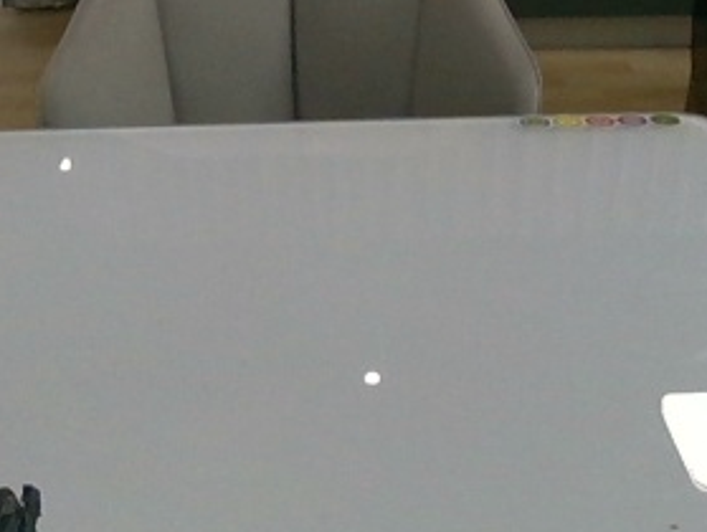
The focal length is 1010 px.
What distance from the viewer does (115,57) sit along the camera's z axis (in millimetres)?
960

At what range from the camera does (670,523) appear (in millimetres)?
464

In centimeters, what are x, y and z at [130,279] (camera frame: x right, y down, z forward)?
(-14.7, 0.9, 66.0)

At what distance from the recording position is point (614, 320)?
0.61m

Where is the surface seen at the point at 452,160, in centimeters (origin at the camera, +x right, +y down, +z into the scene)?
(8.0, -8.5, 82.3)

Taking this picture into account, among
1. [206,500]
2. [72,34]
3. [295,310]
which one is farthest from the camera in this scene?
[72,34]

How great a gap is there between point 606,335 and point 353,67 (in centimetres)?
53.3

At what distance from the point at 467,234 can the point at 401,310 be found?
0.11m

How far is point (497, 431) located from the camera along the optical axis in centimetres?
52.1

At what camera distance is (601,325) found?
61.1 centimetres

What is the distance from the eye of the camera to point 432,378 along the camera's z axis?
0.56m

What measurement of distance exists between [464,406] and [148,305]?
0.22 metres

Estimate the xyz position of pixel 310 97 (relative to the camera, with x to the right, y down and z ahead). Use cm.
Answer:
(-4.6, -17.8, 106.7)

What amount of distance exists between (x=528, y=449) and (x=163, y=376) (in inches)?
8.05

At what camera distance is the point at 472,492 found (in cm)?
48.1

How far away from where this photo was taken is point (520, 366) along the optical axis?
1.882 feet

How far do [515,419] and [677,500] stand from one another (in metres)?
0.09

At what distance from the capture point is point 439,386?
0.56 m

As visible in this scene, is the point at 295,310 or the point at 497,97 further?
the point at 497,97

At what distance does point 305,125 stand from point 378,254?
230 mm

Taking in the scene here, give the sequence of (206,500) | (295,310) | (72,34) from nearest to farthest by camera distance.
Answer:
(206,500) → (295,310) → (72,34)

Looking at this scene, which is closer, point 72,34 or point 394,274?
point 394,274
